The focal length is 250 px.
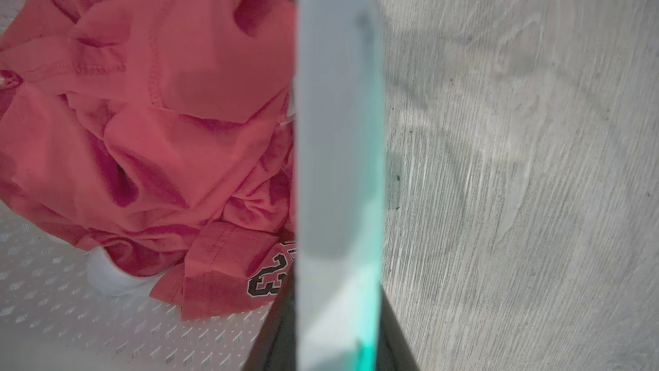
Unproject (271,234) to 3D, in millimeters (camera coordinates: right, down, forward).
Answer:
(-47, 42, 214)

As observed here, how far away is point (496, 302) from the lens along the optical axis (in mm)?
220

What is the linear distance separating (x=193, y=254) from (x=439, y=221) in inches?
7.98

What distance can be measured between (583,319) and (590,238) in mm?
78

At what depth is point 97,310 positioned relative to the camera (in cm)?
19.8

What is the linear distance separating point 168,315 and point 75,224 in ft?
0.357

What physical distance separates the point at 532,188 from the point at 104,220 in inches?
13.18

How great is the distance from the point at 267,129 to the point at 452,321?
237mm

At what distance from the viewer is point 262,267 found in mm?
207

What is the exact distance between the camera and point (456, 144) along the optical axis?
0.196 meters

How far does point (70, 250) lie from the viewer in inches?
8.51

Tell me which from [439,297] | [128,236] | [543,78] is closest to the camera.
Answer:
[543,78]

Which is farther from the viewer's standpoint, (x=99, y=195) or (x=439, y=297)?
(x=439, y=297)

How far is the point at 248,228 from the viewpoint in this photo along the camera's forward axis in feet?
0.680

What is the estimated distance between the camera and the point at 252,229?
0.684 ft

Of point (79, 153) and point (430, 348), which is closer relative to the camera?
point (79, 153)

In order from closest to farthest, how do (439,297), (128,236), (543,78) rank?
(543,78) → (128,236) → (439,297)

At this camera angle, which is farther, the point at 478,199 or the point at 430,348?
the point at 430,348

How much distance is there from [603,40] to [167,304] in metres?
0.381

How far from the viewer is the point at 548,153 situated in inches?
7.20

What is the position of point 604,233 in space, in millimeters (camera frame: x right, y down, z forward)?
(219, 39, 189)

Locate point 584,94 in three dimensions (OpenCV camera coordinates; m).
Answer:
(0.180, -0.063, 0.168)

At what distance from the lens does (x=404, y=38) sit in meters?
0.185
